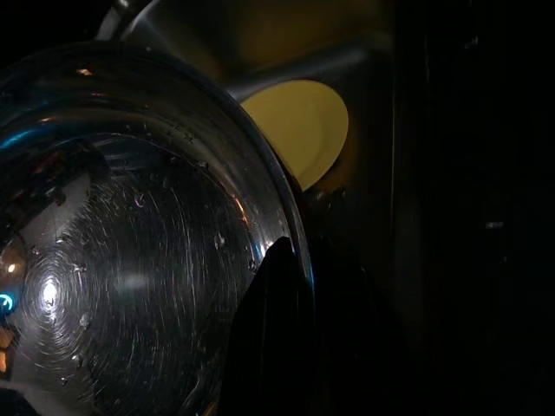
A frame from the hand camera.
Between the surface at column 115, row 133 and the surface at column 310, row 226, the one that comes first in depth is the surface at column 310, row 226.
The surface at column 221, row 163 is at a depth of 128 mm.
Between the surface at column 322, row 113 and the surface at column 109, row 61, the one that comes first in depth is the surface at column 109, row 61.
The scene depth at the surface at column 189, row 359 is 123 mm.
The surface at column 238, row 228 is at a depth of 127 mm.
The vector from the surface at column 115, row 133 to the surface at column 238, row 228 has a length of 67 mm.
In the real scene, the surface at column 109, row 61 and the surface at column 221, row 163 are separated by 53 mm, point to point.
